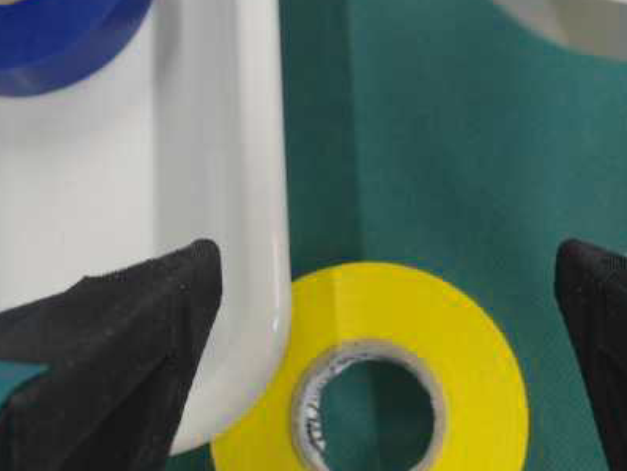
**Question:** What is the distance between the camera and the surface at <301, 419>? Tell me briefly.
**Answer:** 24.1 centimetres, roughly.

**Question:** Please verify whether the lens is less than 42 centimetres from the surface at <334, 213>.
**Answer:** yes

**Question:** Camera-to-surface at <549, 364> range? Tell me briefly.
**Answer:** About 24.8 centimetres.

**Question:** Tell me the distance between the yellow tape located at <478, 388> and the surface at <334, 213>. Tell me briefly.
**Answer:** Straight line: 6.2 centimetres.

